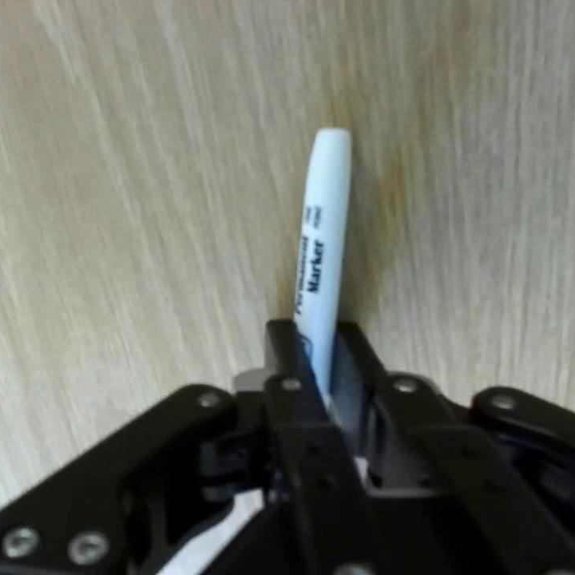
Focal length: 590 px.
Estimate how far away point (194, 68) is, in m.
0.15
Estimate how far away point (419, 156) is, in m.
0.15
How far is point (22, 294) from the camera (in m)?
0.19
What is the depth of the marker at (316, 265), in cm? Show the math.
Real size ≈ 1.1 cm
Endpoints: (299, 264), (342, 268)
Size in the image = √((342 − 299)² + (268 − 264)²) = 43 px
Distance from the camera = focal length × real size ÷ size in the image = 590 × 1.1 ÷ 43 = 15.1 cm
